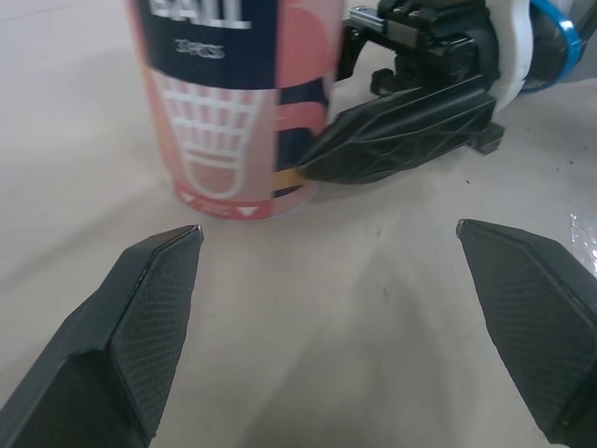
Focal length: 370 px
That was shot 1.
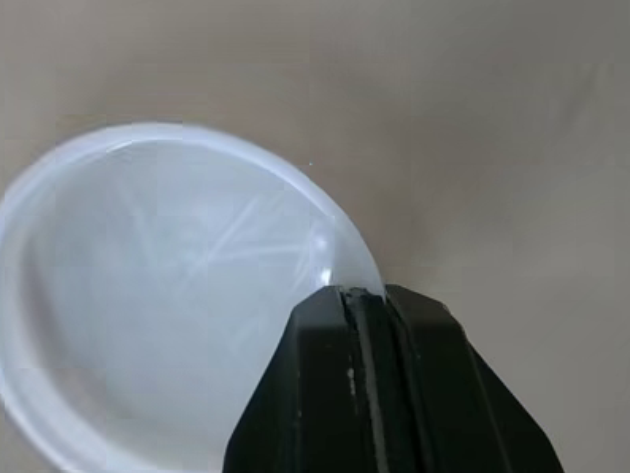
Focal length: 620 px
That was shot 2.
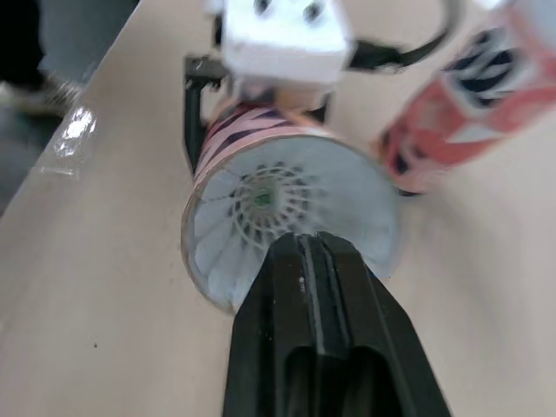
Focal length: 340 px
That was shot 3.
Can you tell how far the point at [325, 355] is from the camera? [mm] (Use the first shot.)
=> Approx. 110 mm.
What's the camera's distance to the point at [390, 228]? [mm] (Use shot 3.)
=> Approx. 123 mm.
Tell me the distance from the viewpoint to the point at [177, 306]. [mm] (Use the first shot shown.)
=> Approx. 79 mm.
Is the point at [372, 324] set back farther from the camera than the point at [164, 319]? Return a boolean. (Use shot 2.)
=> False
